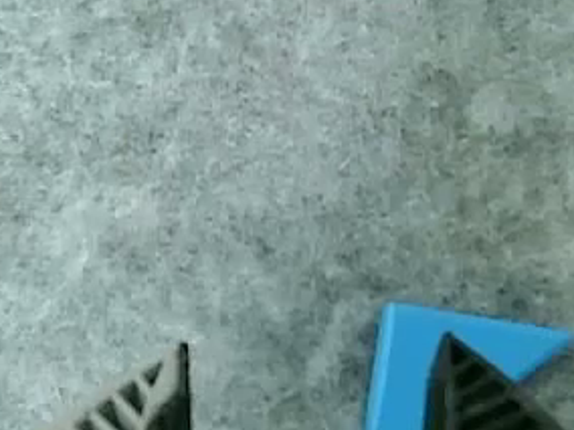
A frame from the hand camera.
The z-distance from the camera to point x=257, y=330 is 6.7 inches.
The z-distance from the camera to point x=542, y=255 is 6.7 inches.
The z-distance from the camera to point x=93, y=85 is 7.2 inches.
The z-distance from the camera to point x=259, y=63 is 7.2 inches.
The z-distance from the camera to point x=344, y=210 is 6.9 inches.
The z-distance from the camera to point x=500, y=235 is 6.8 inches.
